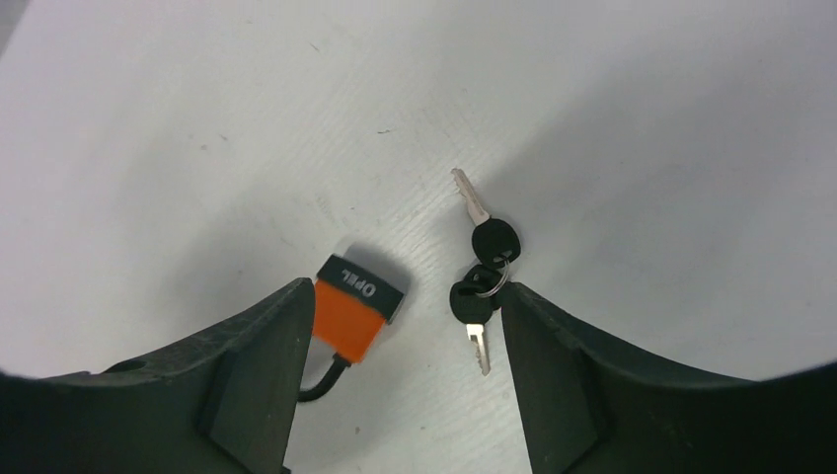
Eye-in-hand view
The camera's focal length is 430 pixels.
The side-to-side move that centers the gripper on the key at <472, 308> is 3.2 cm to the right.
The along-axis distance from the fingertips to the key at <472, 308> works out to 3.0 cm.
